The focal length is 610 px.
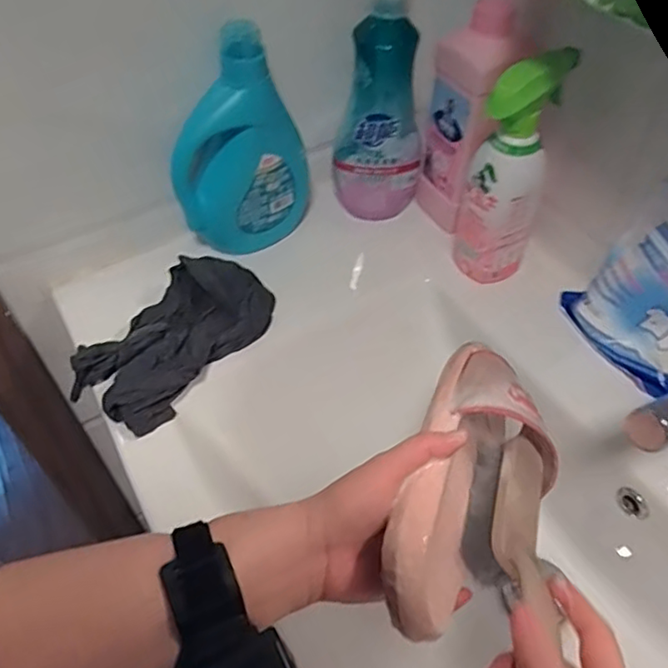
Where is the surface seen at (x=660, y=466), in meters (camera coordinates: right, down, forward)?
(0.296, 0.120, 0.551)

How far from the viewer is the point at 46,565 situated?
312 millimetres

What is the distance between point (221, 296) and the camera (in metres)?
0.603

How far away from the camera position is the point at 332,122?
2.366 ft

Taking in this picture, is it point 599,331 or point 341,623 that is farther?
point 599,331

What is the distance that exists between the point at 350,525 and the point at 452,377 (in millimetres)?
145

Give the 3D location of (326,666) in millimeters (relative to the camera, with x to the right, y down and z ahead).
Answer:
(-5, 239, 435)

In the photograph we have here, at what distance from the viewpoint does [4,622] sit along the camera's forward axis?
0.282m

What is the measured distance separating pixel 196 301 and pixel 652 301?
43.0 cm

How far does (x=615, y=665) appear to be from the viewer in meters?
0.306

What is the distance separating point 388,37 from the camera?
1.928 feet

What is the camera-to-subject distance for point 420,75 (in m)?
0.771

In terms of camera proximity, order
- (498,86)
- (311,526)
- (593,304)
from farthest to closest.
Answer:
(593,304)
(498,86)
(311,526)

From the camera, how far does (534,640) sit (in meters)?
0.309

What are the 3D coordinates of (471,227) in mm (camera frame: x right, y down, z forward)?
(146, -113, 647)

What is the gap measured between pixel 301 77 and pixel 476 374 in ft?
1.425

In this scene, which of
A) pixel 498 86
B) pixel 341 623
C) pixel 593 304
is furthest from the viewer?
pixel 593 304

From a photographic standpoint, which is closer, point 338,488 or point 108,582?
point 108,582

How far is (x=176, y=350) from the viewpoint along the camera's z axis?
0.576 meters

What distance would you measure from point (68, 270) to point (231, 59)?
28.6 cm

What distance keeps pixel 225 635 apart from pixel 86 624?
0.070 m

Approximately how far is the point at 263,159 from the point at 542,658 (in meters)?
0.499
